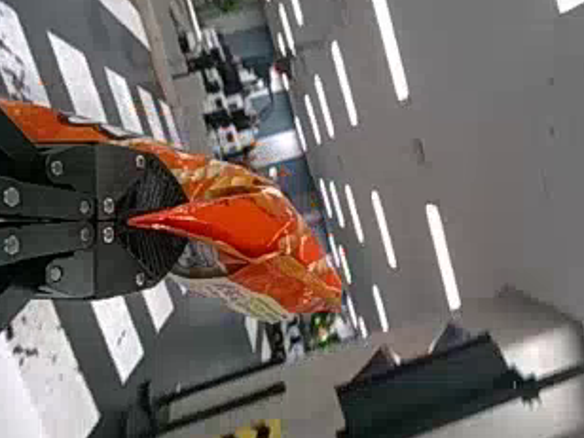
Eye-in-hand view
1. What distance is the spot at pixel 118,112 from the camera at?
~383.7 cm
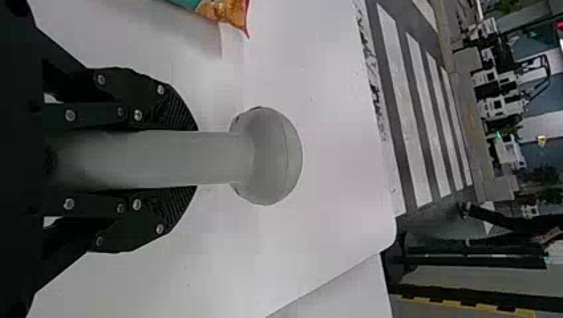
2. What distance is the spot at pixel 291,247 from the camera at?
~31.0 cm
